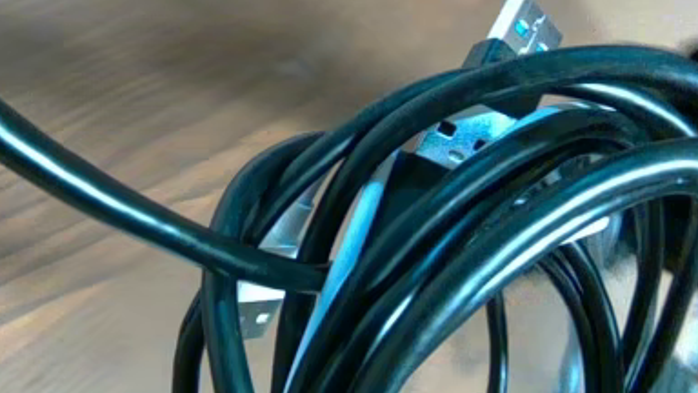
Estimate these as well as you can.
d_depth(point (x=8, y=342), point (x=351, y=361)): 19 centimeters
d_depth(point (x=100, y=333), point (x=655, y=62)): 20 centimeters
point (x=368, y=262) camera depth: 9 centimeters
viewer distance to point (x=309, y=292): 9 centimeters
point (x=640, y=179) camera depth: 9 centimeters
